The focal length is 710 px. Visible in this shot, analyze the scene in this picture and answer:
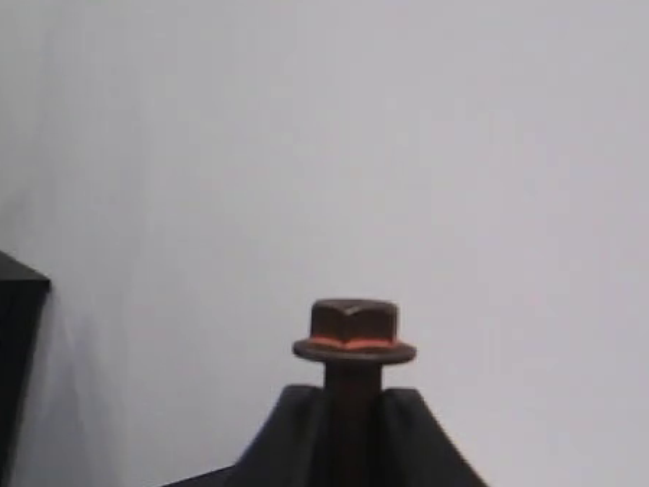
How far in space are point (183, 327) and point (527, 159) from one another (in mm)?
628

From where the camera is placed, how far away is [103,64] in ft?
4.26

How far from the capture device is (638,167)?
703 millimetres

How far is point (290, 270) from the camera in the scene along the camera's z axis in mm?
1011

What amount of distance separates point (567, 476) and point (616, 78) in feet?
1.38

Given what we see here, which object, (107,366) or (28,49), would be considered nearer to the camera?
(107,366)

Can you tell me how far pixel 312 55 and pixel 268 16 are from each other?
0.344 ft

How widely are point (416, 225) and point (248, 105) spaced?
13.51 inches

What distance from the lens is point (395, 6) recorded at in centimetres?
88.1

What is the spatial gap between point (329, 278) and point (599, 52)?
17.20 inches

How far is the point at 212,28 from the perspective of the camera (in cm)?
110.7

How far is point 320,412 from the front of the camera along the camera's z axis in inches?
4.17

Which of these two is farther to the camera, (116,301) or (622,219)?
(116,301)

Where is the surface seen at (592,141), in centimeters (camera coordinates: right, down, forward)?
(27.5, -10.5, 73.1)

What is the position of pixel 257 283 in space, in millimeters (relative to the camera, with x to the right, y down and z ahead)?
(-99, 59, 1053)

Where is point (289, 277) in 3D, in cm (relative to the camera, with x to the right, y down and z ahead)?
(-5.0, 4.8, 101.3)

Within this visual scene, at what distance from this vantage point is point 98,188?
4.290 feet

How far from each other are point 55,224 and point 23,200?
0.409 ft

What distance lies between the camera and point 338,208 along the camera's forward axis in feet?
3.13

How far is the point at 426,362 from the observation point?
0.87m

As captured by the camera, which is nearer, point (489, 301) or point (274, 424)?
point (274, 424)

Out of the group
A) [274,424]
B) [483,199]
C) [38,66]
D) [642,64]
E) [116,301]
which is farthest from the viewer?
[38,66]

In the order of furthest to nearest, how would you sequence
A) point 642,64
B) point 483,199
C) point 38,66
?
point 38,66 > point 483,199 > point 642,64
